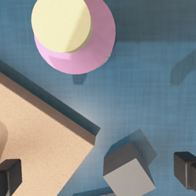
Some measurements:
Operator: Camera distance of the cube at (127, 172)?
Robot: 19.3 cm.
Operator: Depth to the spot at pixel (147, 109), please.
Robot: 22.0 cm, roughly.
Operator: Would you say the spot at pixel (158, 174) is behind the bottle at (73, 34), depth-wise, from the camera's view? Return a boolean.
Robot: True
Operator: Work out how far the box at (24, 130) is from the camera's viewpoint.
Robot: Roughly 20.5 cm.
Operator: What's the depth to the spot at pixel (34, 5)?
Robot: I'd estimate 20.5 cm.
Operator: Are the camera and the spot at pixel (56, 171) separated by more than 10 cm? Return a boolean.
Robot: True
